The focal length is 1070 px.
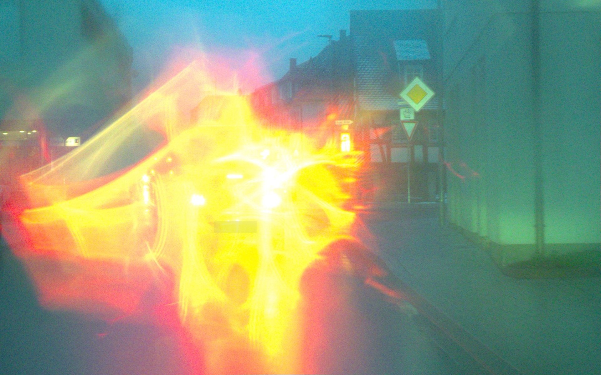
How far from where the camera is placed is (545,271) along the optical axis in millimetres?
13266

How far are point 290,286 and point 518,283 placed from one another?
4897mm

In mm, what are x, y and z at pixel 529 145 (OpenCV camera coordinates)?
(2999, -497, 13913)

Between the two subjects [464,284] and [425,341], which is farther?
[425,341]

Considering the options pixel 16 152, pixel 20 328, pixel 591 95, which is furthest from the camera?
pixel 16 152

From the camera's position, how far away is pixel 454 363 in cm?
2387

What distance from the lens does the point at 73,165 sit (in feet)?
160

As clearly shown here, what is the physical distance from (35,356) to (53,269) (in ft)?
154

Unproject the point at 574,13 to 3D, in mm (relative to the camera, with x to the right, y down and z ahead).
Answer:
(3568, -2191, 13853)

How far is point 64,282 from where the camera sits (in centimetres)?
5409

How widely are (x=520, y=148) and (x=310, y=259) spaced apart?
4891 mm

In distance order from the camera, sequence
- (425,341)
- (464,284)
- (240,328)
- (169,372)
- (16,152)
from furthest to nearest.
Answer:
(16,152) > (425,341) > (240,328) > (464,284) > (169,372)

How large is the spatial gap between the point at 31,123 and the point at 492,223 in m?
41.1

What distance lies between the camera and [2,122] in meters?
53.6

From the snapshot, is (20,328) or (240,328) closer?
(20,328)

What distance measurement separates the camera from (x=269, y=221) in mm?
17654

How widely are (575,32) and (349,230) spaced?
36.4 ft

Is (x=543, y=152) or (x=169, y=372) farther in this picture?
(x=543, y=152)

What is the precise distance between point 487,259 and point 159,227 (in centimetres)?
545

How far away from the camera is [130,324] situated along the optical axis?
396 inches

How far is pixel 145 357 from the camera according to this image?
8.18 m

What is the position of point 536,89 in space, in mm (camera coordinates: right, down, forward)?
(3083, -1219, 13909)

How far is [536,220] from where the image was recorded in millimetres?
13918
